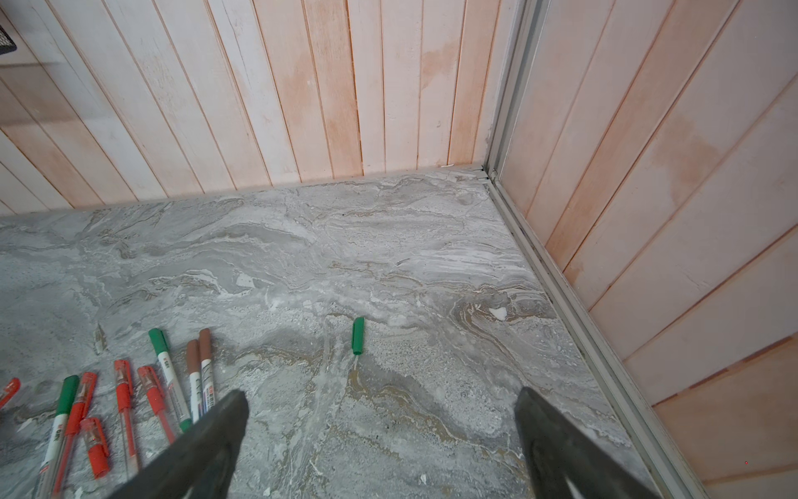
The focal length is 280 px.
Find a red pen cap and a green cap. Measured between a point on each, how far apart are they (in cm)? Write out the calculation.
Red pen cap: at (89, 425), depth ≈ 29.3 cm
Green cap: at (70, 381), depth ≈ 32.1 cm
Difference across the image ≈ 6.0 cm
Depth difference = 32.1 − 29.3 = 2.8 cm
Distance = √(difference across the image² + depth difference²) = √(6.0² + 2.8²) = 6.6 cm
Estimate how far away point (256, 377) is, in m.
0.321
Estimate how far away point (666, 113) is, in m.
0.279
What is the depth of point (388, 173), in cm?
58.0
